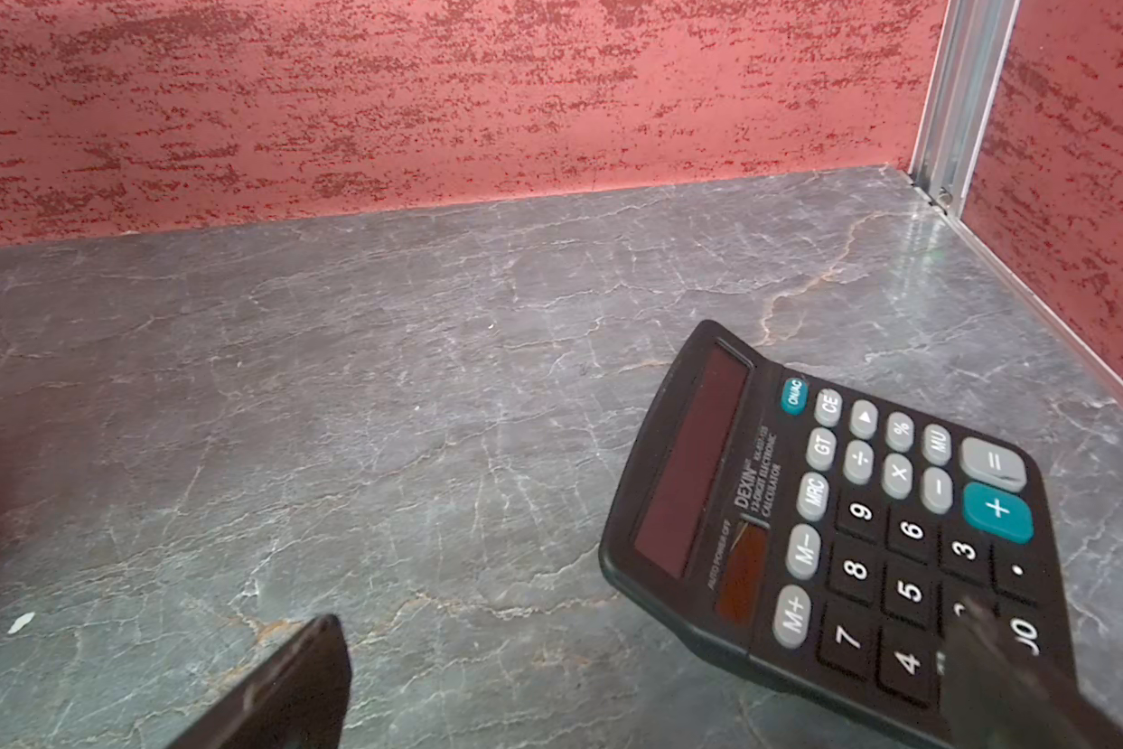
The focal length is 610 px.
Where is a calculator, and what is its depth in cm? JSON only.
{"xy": [819, 518], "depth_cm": 21.0}
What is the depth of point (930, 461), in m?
0.233
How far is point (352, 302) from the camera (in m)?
0.360
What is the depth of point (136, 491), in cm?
26.1
